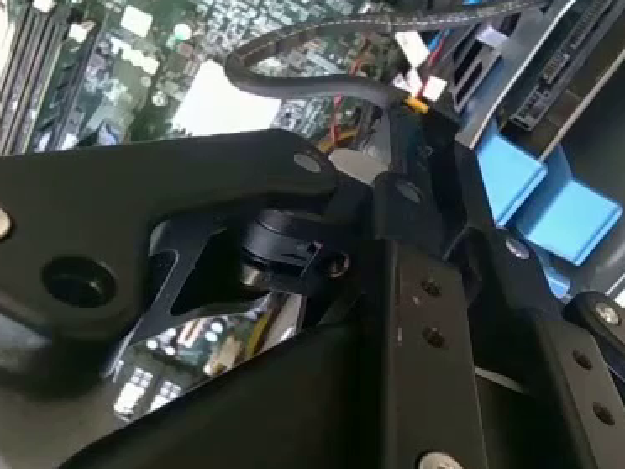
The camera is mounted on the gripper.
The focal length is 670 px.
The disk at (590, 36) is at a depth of 0.184 m.
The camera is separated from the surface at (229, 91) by 0.349 m.
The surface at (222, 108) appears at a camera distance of 0.355 m.
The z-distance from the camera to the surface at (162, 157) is 0.099 m.
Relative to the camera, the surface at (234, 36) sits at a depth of 0.339 m.
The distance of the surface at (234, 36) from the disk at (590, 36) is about 0.202 m.
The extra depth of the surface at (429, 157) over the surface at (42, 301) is 0.078 m.
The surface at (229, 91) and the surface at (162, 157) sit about 0.259 m from each other.
